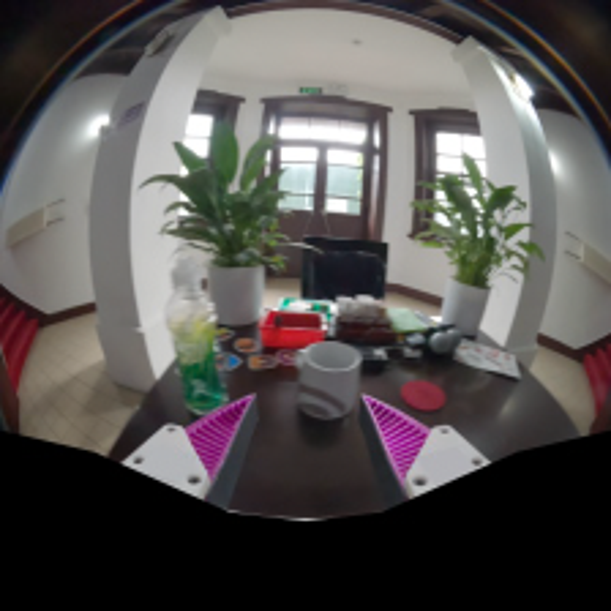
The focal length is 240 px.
> What width must the gripper clear to close on the round white mug located at (331,377), in inches? Answer in a sentence.
I'd say 3.0 inches.
> Estimate the camera's range to the dark table located at (301,465). I need it in inches. Tell me briefly.
Maybe 8.9 inches.
> how far the round white mug located at (331,377) from the dark table located at (301,465)
I need it in inches. Tell me briefly.
approx 4.4 inches
